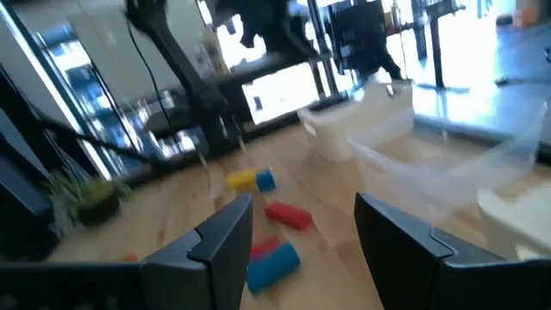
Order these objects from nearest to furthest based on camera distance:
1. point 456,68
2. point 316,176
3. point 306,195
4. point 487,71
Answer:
point 306,195, point 316,176, point 487,71, point 456,68

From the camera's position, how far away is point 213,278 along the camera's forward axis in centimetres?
6.0

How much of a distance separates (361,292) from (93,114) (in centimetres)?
368.4

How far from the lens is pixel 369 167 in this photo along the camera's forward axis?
14.12 inches

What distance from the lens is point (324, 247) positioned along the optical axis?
1.086ft

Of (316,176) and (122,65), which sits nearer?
(316,176)

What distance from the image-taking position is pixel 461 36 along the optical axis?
12.243 ft

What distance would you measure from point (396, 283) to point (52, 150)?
767 mm

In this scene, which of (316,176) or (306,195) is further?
(316,176)

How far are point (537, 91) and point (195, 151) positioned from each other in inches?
110.62

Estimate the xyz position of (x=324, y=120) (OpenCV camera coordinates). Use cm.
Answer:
(9.8, -7.9, 61.0)

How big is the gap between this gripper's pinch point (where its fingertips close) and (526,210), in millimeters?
237

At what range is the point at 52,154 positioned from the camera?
620mm

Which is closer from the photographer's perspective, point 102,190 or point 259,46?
point 259,46

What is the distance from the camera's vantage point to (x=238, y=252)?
82 millimetres

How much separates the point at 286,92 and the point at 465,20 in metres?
2.847

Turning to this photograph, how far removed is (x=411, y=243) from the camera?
6.8cm

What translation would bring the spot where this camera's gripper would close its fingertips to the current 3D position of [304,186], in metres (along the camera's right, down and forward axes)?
(0.032, 0.033, 0.362)

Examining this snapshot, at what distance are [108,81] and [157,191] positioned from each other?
3.006 meters

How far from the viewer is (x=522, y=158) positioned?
321mm

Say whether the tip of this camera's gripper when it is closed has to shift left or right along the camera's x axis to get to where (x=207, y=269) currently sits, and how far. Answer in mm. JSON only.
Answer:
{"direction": "left", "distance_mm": 25}

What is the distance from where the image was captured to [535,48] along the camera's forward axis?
320.1 centimetres

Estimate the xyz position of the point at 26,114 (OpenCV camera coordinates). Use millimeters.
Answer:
(-537, -89, 585)

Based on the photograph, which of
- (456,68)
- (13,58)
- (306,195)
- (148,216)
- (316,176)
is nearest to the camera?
(306,195)

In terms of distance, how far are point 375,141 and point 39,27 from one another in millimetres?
3614

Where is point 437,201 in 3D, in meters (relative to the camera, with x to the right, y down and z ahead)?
(0.172, 0.049, 0.301)

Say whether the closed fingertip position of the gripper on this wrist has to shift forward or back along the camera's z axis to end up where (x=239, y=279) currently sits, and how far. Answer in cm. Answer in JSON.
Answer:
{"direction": "back", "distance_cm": 2.6}
